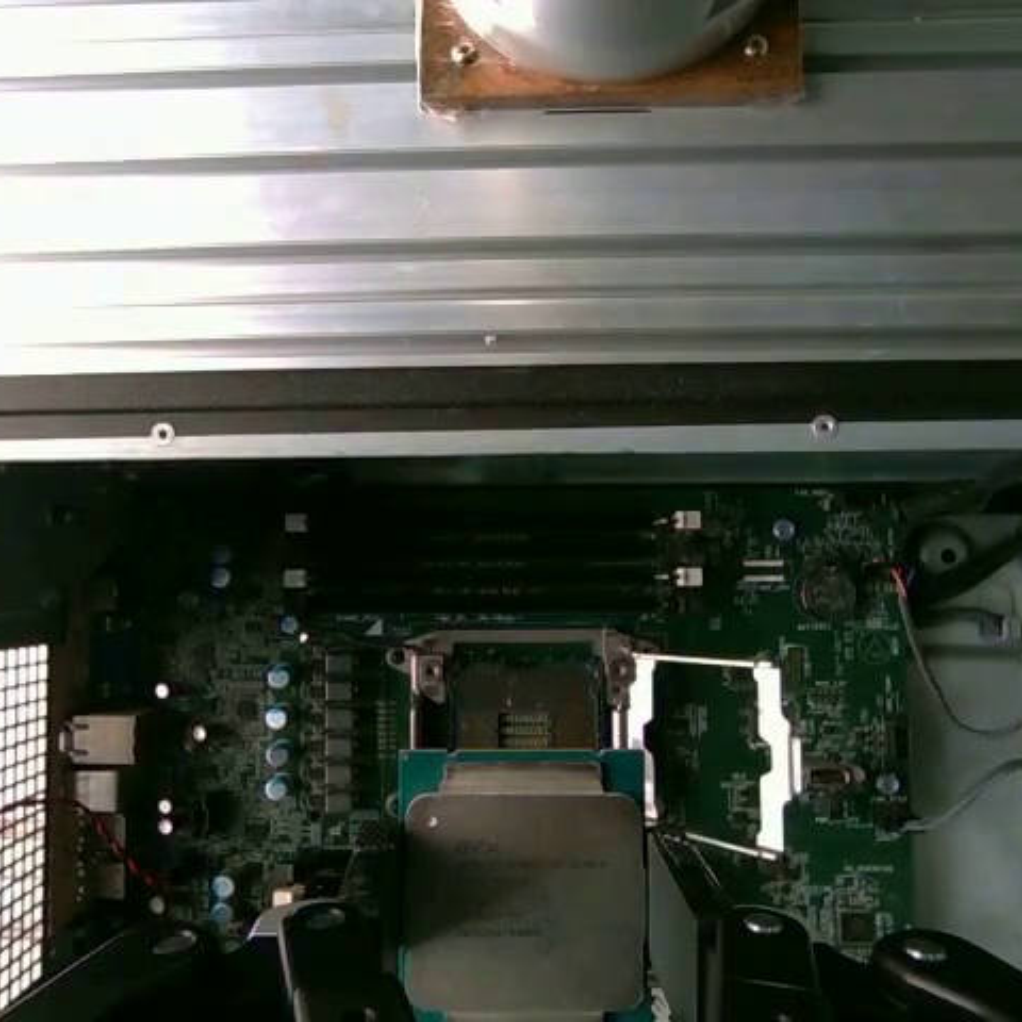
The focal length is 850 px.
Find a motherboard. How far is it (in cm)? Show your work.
Position in the image: (320, 629)
Edges: (88, 708), (905, 721)
Size in pixels = sqrt((905 - 88)^2 + (721 - 708)^2) = 817 px
True size: about 30.2 cm
Distance = focal length * true size / size in pixels = 850 * 30.2 / 817 = 31.4 cm
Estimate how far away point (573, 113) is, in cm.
35.4
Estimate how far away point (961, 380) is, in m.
0.17
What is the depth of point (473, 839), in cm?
14.6
